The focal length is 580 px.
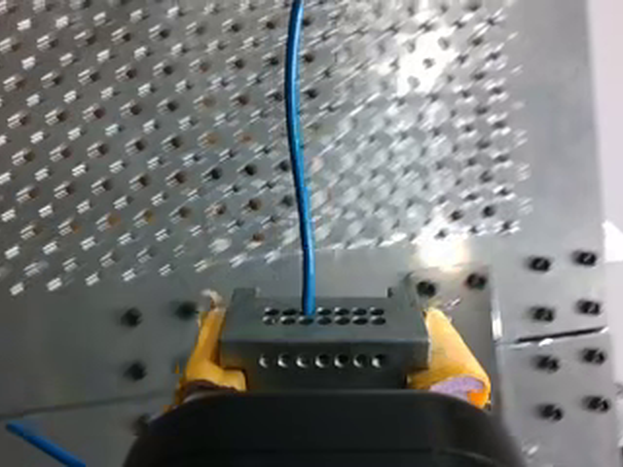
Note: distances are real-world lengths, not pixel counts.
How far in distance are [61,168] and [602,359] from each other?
1.105 ft

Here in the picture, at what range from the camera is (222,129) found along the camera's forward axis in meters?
0.335

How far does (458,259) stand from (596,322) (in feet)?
0.314

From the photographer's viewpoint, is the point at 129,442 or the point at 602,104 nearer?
the point at 129,442

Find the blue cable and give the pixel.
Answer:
[296, 146]

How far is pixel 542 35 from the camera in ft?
1.159

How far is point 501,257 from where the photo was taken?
0.352 m

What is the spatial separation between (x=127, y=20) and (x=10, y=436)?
0.239m

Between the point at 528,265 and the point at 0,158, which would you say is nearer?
the point at 0,158

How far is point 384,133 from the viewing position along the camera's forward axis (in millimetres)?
344

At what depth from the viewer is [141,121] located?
1.081 ft

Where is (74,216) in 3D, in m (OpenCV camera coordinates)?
(-0.131, -0.009, 0.326)

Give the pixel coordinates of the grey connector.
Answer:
[324, 337]

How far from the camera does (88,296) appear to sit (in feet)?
1.074

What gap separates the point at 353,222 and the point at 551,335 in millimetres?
141

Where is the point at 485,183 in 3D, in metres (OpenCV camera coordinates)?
(0.104, -0.030, 0.351)

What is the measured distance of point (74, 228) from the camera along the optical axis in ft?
1.079

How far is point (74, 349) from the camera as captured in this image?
32.7 centimetres
